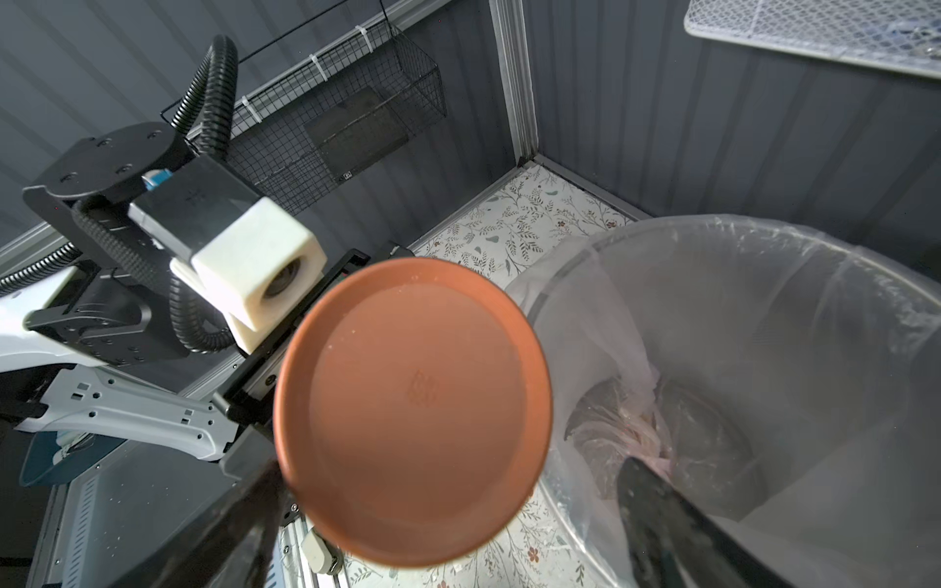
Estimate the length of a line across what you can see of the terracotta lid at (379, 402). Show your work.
Real size ≈ 7.5 cm
Endpoints: (281, 373), (546, 451)
Size in the image = √((546 − 281)² + (451 − 373)²) = 276 px
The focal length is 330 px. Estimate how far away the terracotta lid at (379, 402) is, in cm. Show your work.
Distance = focal length × real size / size in the image = 330 × 7.5 / 276 = 9.0 cm
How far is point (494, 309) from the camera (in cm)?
10.5
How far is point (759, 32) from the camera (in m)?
0.255
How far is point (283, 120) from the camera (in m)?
0.558
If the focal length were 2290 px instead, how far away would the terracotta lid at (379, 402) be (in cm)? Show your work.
Distance = focal length × real size / size in the image = 2290 × 7.5 / 276 = 62.2 cm
